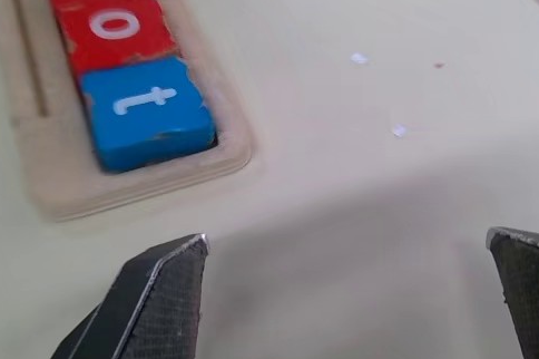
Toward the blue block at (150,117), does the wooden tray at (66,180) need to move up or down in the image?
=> up
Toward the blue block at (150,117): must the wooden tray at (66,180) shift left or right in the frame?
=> right
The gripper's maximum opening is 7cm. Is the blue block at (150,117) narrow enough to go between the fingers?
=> Yep
